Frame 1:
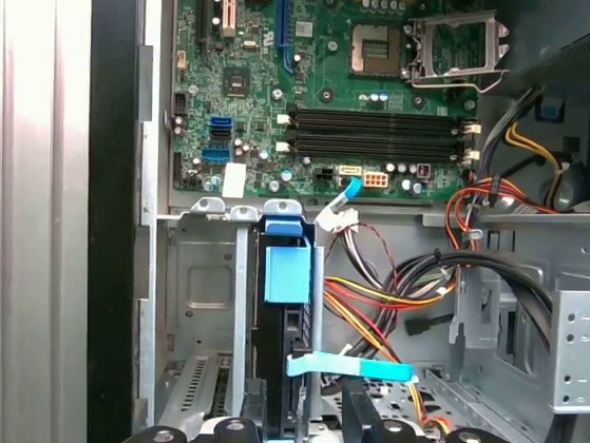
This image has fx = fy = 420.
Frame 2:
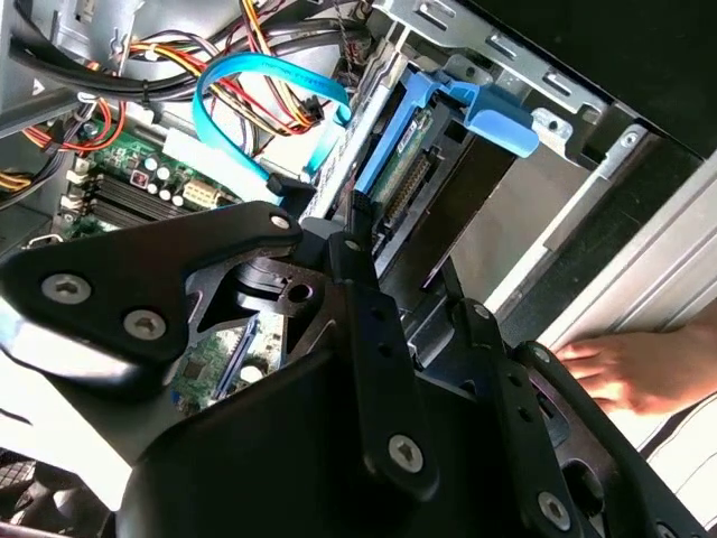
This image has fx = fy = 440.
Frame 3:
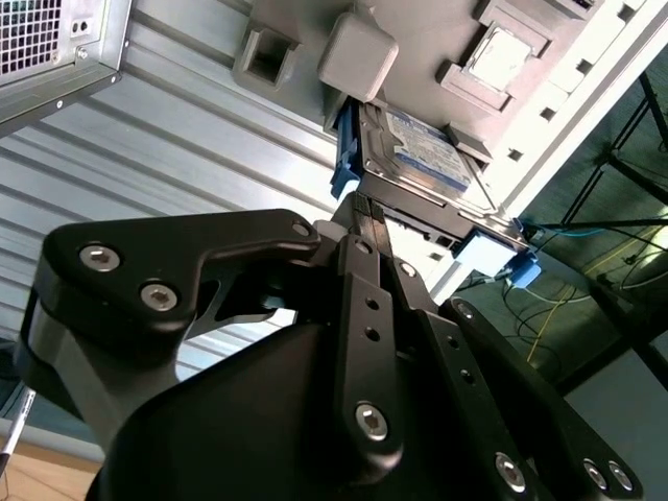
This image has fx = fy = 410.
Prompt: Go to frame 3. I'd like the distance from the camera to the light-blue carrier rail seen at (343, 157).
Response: ~212 millimetres.

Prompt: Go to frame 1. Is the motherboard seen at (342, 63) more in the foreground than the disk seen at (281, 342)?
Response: No.

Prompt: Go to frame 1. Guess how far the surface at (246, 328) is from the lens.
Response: ~199 millimetres.

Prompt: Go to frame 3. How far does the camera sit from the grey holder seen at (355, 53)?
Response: ~178 millimetres.

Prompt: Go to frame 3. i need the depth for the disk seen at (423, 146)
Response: ~269 millimetres.

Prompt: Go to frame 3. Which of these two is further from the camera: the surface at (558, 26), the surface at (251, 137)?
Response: The surface at (251, 137).

